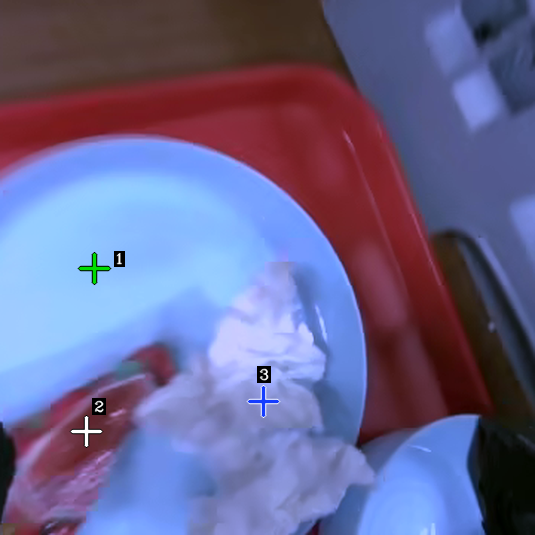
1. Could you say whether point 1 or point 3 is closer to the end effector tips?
point 3
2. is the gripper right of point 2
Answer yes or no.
yes
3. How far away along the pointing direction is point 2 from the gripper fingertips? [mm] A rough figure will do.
roughly 61 mm
